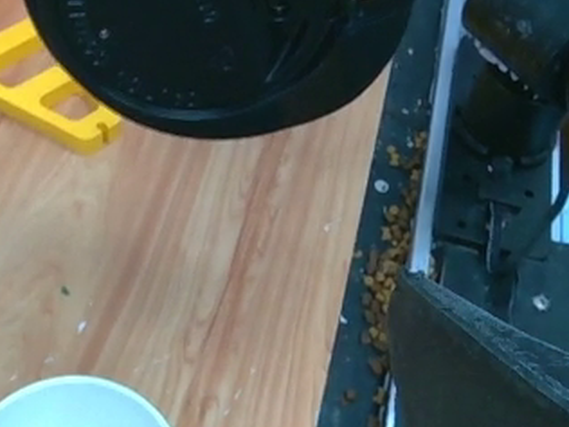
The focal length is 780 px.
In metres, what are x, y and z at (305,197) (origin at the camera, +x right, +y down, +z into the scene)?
(0.011, -0.011, 0.510)

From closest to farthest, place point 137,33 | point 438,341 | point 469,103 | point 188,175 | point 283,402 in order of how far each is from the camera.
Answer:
point 438,341 → point 137,33 → point 283,402 → point 188,175 → point 469,103

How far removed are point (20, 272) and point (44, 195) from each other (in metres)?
0.058

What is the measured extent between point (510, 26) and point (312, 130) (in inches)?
5.85

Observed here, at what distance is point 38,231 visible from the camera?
46.0 cm

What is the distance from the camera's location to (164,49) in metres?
0.165

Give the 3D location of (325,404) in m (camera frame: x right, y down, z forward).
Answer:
(0.021, 0.106, 0.445)

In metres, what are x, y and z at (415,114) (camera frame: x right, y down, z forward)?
(0.094, -0.073, 0.593)

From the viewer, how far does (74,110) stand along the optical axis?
521 mm

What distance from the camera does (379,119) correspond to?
1.854 ft

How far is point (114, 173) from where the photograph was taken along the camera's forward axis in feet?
1.626

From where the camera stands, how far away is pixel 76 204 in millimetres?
476

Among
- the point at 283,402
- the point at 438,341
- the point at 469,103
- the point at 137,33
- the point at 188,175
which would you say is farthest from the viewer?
the point at 469,103

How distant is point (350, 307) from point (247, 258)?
7.0cm

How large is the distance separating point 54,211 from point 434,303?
0.379m

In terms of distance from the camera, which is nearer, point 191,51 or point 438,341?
point 438,341

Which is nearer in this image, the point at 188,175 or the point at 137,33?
the point at 137,33

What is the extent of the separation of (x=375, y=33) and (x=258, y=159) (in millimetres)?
358

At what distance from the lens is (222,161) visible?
516 millimetres

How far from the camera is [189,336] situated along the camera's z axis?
435 millimetres

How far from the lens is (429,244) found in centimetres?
50.5

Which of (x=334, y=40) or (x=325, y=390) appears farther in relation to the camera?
(x=325, y=390)

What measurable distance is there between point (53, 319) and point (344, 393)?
170mm
